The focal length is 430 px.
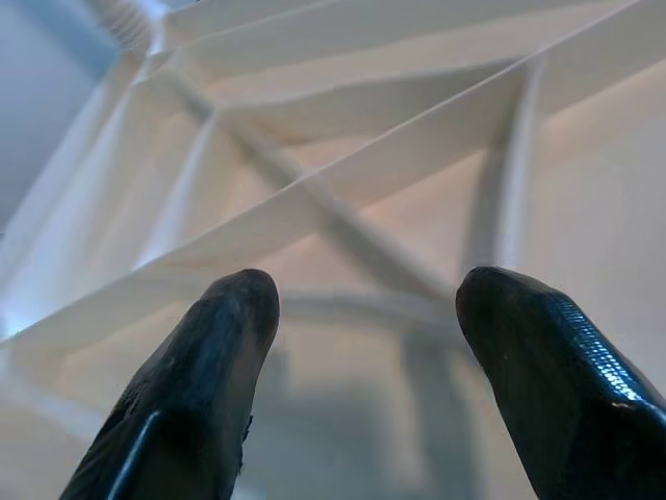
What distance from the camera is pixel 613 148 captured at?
0.423ft

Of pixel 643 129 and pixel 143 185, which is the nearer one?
pixel 643 129

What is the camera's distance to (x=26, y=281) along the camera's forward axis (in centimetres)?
21.0

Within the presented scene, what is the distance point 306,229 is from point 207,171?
72mm

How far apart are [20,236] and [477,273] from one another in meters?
0.24

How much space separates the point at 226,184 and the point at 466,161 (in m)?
0.12

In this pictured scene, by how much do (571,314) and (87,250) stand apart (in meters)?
0.23

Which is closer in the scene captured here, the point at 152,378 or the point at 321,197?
the point at 152,378

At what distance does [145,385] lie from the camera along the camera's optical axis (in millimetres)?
62

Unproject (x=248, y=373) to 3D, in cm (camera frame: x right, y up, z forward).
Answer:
(-1.7, -2.4, 8.0)

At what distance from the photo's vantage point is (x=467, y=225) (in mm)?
138

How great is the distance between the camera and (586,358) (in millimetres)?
62

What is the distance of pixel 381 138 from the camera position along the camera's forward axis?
0.16m

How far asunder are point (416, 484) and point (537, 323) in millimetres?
65

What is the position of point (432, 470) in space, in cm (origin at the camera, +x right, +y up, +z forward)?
(2.5, -5.9, 11.0)

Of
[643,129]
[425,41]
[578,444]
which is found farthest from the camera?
[425,41]

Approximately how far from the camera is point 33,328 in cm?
19.3

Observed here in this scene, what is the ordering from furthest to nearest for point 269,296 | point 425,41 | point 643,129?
point 425,41 → point 643,129 → point 269,296

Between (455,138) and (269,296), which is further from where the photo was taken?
(455,138)

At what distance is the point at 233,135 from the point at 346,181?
82mm

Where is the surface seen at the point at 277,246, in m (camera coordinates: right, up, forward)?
(-0.026, 0.000, 0.176)

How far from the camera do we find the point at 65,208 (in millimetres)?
232

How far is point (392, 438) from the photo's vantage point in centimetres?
11.9
